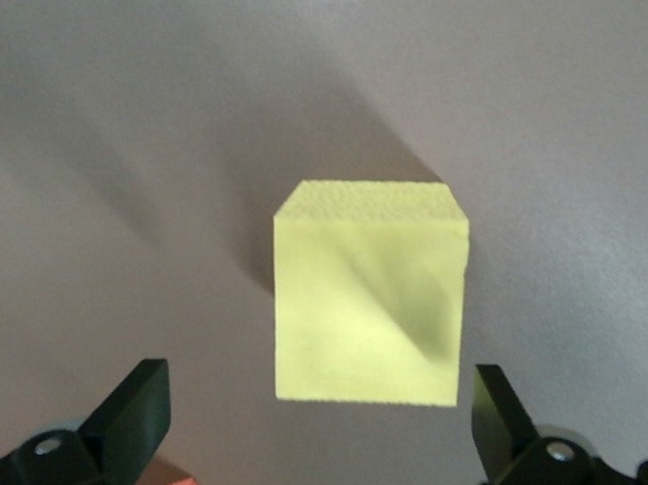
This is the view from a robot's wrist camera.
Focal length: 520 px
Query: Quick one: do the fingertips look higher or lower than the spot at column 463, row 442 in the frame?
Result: In the frame, the fingertips appear higher than the spot at column 463, row 442.
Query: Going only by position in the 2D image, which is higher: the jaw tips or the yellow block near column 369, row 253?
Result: In the 2D image, the yellow block near column 369, row 253 appears higher than the jaw tips.
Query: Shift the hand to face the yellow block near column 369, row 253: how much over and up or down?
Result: Translate 1.5cm to the right and 4.5cm up.
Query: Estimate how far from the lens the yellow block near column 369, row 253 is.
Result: I'd say 16.0cm.
